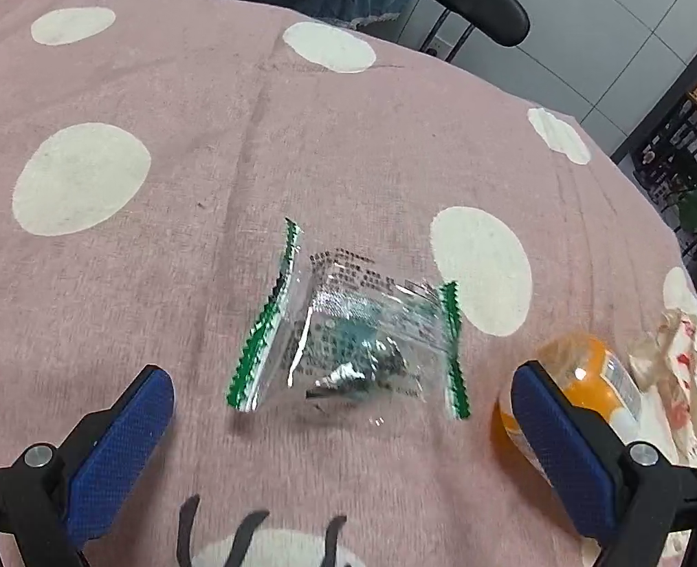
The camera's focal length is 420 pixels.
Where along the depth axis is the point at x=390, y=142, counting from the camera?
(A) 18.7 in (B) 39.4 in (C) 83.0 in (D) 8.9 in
(D)
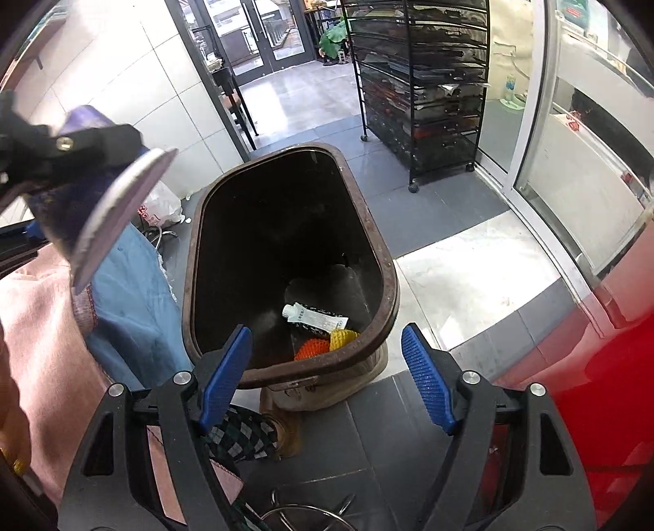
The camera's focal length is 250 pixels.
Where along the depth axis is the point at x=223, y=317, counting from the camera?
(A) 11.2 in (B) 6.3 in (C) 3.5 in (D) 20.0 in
(A)
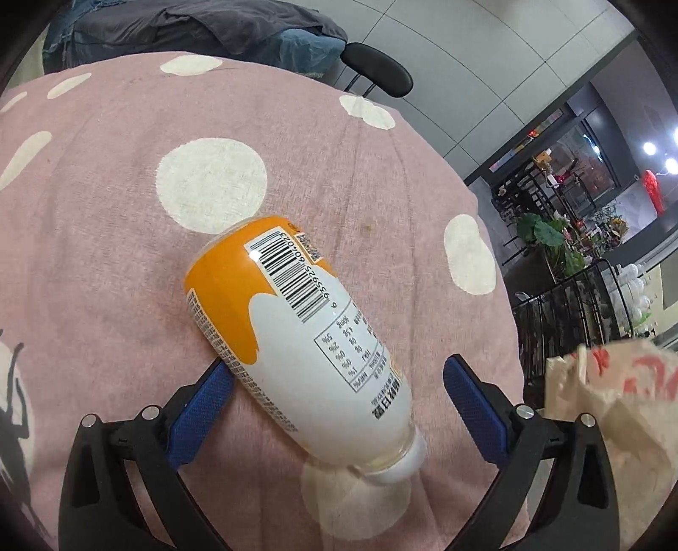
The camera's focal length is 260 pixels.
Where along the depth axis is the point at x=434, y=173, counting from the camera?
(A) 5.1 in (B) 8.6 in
(B)
